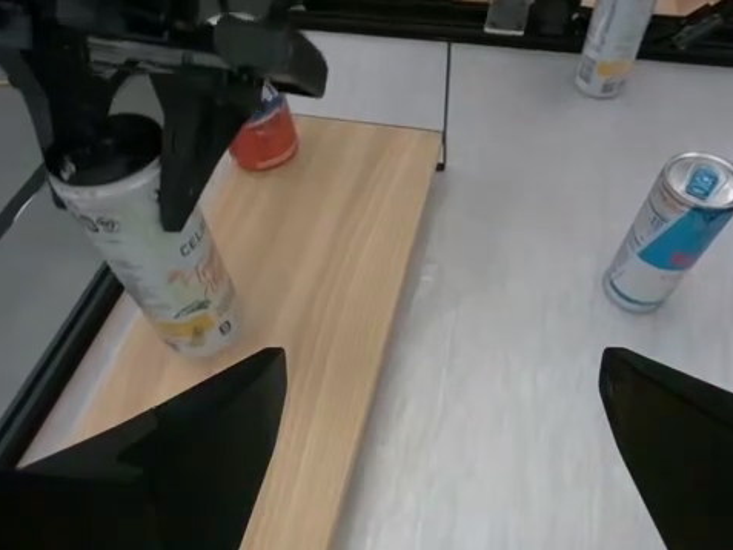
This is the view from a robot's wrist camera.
- How much is the width of the tall can at x=698, y=194? Round it.
- 5 cm
- How far is the light wooden strip at x=315, y=220 from the tall can at x=698, y=194? Round it.
- 29 cm
- Which is farther out, the tall can at x=698, y=194 or the light wooden strip at x=315, y=220?
- the light wooden strip
- Please tell me how long the tall can at x=698, y=194 is. Round it.
- 14 cm
